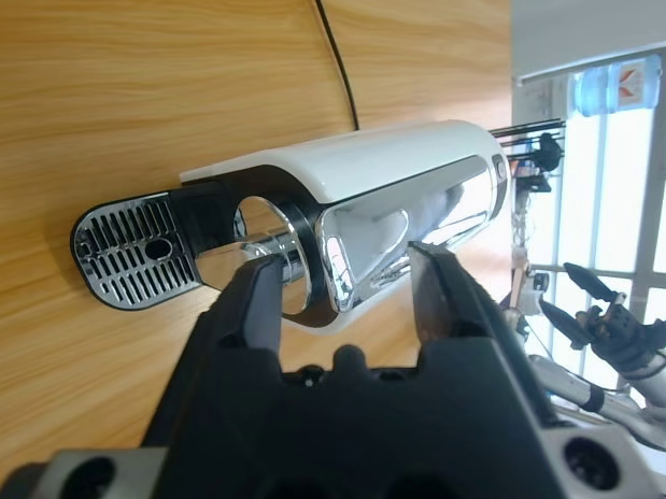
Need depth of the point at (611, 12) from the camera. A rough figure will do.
1426 mm.

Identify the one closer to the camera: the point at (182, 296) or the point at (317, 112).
The point at (182, 296).

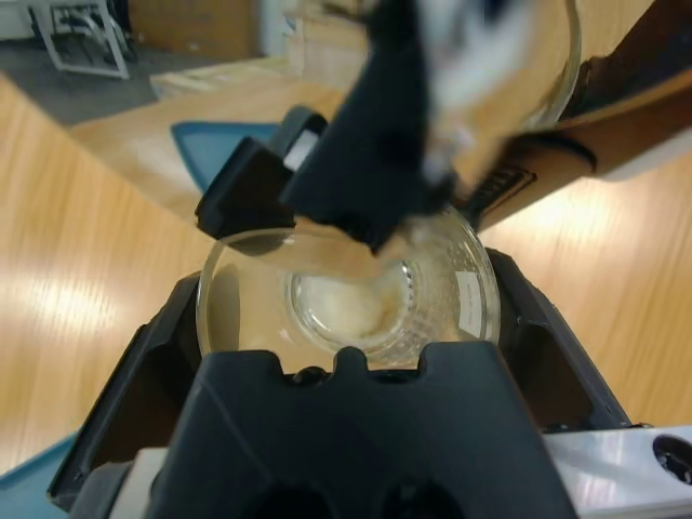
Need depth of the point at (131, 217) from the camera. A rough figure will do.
207 mm.

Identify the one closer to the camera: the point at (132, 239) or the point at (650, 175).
The point at (650, 175).

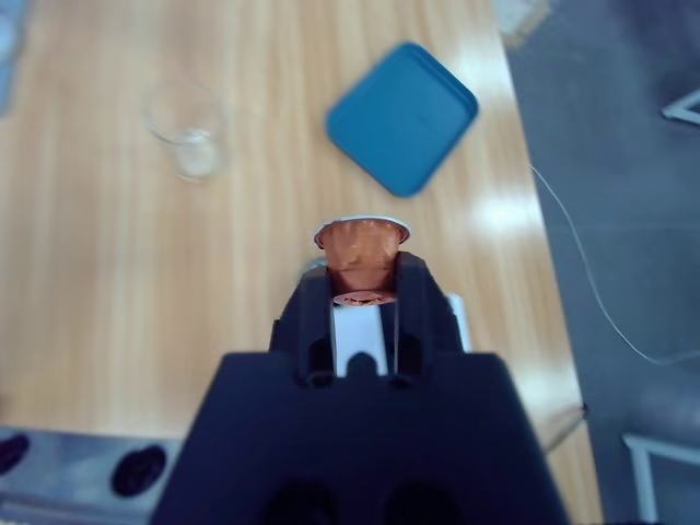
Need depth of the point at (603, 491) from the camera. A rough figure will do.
1392 mm.

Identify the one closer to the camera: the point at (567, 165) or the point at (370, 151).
The point at (370, 151).

